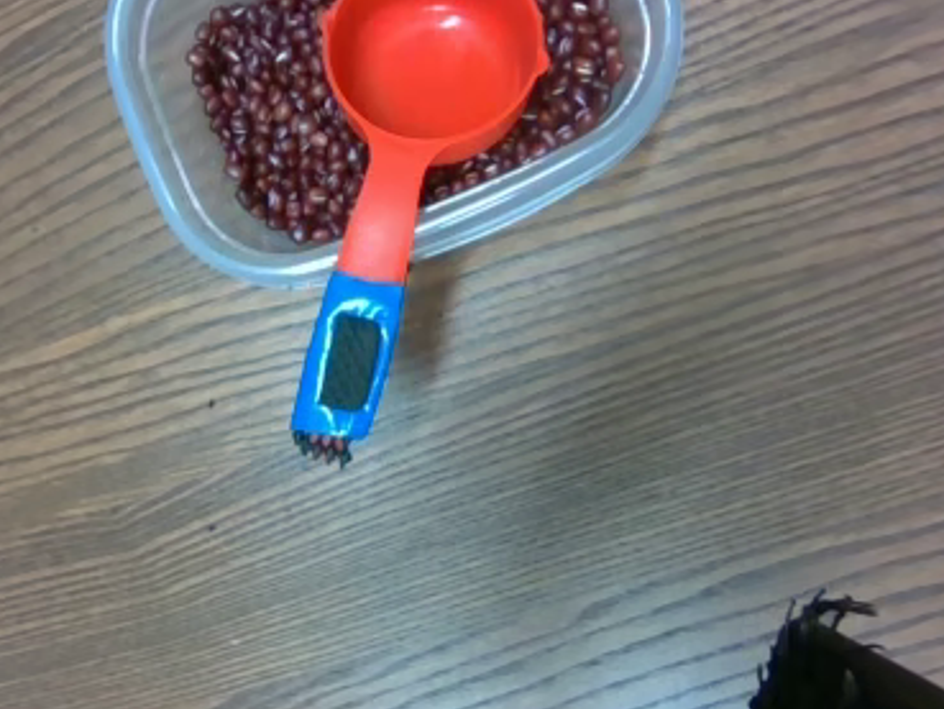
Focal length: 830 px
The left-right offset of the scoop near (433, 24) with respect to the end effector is 20 mm right.
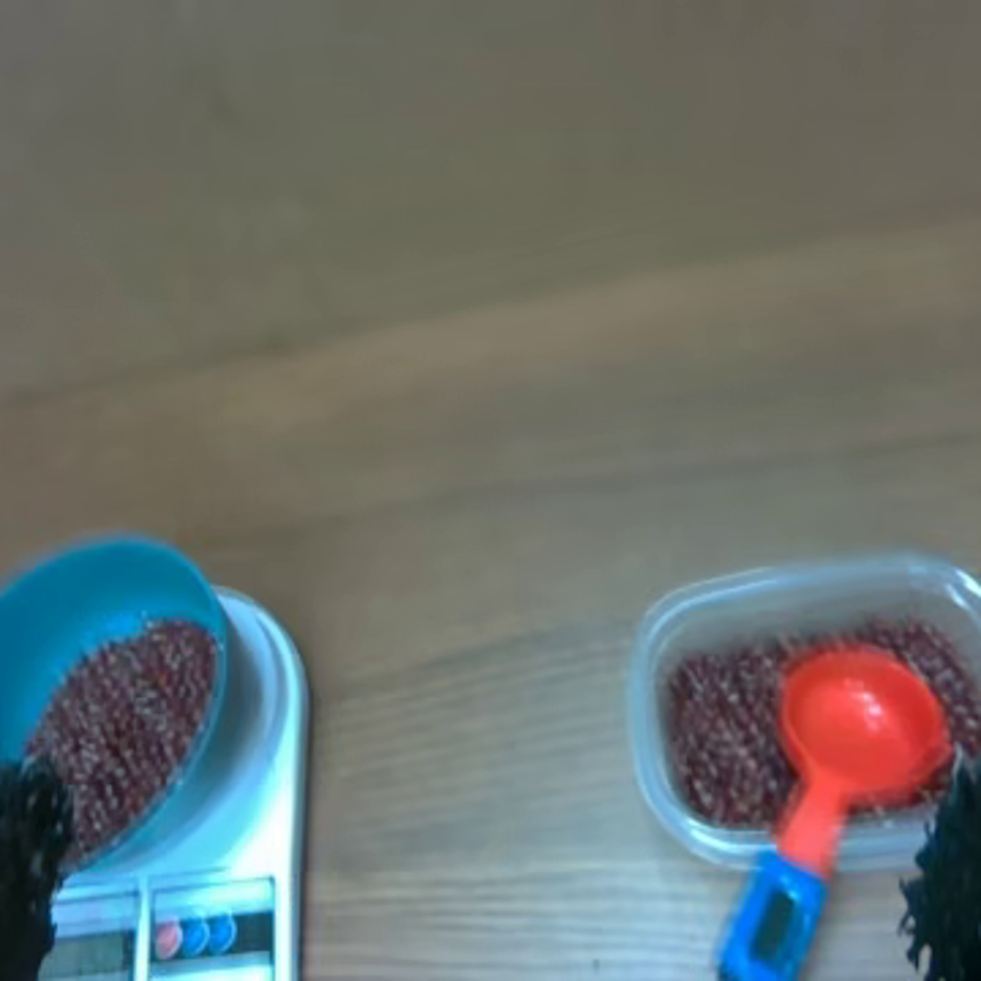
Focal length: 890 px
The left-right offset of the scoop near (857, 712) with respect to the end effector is 153 mm right.
